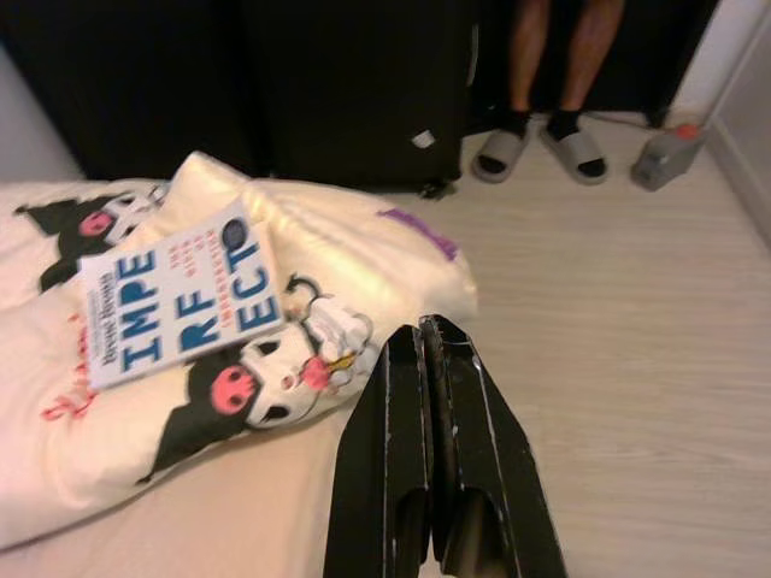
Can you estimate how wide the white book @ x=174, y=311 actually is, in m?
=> 0.185 metres.
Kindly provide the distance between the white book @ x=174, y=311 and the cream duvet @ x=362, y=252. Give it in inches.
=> 7.3 inches.
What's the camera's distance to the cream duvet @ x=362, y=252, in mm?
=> 498 millimetres.
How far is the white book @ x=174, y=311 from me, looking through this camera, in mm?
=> 462 millimetres.
